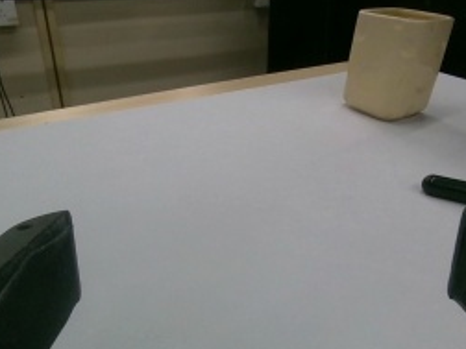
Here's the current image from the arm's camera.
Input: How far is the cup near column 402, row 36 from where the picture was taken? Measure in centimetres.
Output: 40.4 centimetres or so.
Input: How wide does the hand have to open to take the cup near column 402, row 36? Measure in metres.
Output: It's about 0.094 metres across.
